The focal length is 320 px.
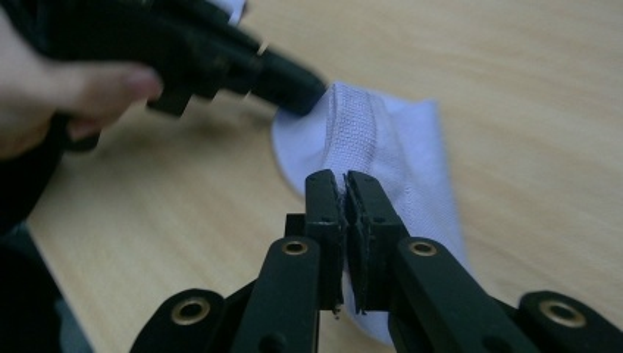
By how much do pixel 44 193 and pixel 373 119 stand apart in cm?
19.5

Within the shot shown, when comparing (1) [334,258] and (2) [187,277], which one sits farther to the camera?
(2) [187,277]

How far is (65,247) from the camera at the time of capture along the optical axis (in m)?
0.165

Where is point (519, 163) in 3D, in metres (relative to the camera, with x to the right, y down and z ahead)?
(0.102, -0.006, 0.155)

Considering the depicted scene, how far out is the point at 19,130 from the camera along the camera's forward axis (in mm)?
143

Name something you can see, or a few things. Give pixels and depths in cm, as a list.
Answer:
- sock (381, 147): 14.0 cm

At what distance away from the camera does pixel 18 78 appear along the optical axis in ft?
0.390

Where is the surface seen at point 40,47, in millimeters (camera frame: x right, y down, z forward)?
(-97, -46, 114)

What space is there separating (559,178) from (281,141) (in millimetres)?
137

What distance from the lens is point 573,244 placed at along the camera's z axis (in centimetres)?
13.1

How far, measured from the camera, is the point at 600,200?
0.139 m

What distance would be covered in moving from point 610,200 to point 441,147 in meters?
0.073

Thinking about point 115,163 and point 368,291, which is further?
point 115,163

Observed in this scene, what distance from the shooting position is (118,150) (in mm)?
199

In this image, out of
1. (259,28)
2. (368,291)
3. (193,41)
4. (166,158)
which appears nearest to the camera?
(368,291)

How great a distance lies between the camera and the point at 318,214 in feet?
0.261

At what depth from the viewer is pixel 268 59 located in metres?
0.164

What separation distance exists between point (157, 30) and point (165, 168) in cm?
8.5
